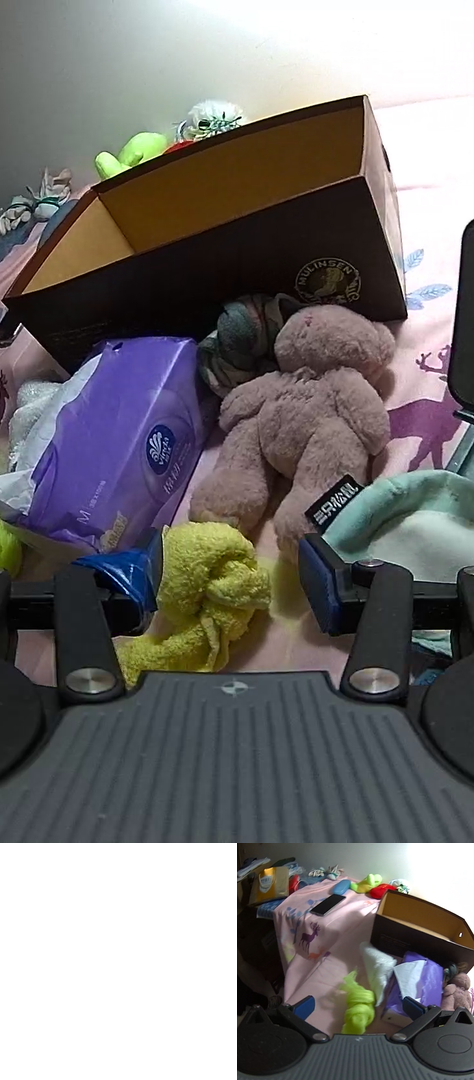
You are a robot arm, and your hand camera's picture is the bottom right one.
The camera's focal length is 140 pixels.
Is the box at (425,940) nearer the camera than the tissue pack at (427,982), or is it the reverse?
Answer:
The tissue pack.
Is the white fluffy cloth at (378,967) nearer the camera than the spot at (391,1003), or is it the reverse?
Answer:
The spot at (391,1003).
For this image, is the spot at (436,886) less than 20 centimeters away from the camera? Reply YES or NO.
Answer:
NO.
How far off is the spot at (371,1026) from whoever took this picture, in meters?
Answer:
Approximately 0.240 meters.
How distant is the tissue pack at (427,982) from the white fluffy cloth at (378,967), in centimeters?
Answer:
Approximately 10.2 centimeters.
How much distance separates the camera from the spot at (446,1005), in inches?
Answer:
Approximately 9.5 inches.
